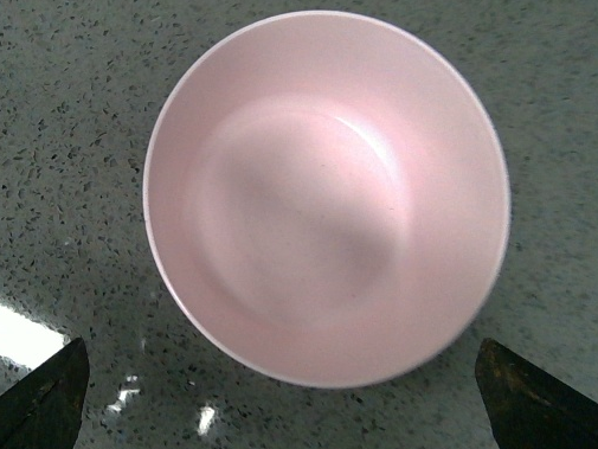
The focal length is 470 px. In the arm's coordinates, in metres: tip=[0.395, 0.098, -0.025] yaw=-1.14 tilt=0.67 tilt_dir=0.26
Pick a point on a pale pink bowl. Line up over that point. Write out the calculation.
Pale pink bowl: at (327, 197)
Spot straight below the gripper: (241, 338)
Offset right in the picture ≈ 0.040 m
Offset up in the picture ≈ 0.054 m
Picture right, in the arm's axes = (cos(yaw), sin(yaw)) = (cos(-1.14), sin(-1.14)) = (0.418, -0.909)
Picture up, in the arm's axes = (-sin(yaw), cos(yaw)) = (0.909, 0.418)
Move = offset right × picture right + offset up × picture up = 0.040 × (0.418, -0.909) + 0.054 × (0.909, 0.418) = (0.066, -0.014) m
Target = tip + move = (0.395, 0.098) + (0.066, -0.014) = (0.461, 0.084) m
Distance to move = √(0.066² + (-0.014)²) = 0.067 m
Already lined up (within 0.02 m)? 0.067 ≥ 0.02, so no
